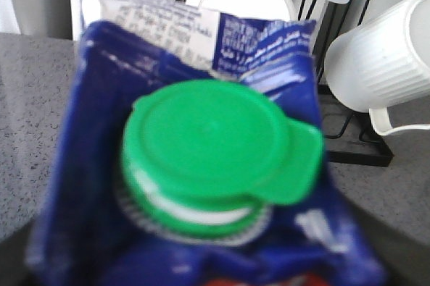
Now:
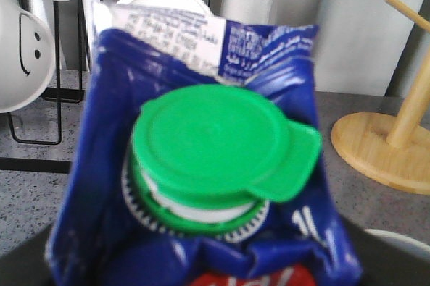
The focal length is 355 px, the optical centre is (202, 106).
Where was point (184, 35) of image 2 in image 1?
moved
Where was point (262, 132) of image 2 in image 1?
moved
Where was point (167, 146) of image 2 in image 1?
moved
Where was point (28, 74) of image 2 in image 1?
hidden
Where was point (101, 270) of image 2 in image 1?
on the gripper
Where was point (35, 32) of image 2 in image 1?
hidden
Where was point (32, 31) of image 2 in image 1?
hidden
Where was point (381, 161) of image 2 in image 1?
out of view
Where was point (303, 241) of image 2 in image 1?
on the gripper
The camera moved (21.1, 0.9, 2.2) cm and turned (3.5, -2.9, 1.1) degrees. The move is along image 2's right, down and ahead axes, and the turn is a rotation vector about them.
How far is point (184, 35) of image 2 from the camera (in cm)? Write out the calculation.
Match in image 1: it moved, so can't triangulate
Depth by eye ≈ 8.8 cm
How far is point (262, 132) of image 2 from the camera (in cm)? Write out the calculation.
Match in image 1: it moved, so can't triangulate
Depth by eye ≈ 7.1 cm
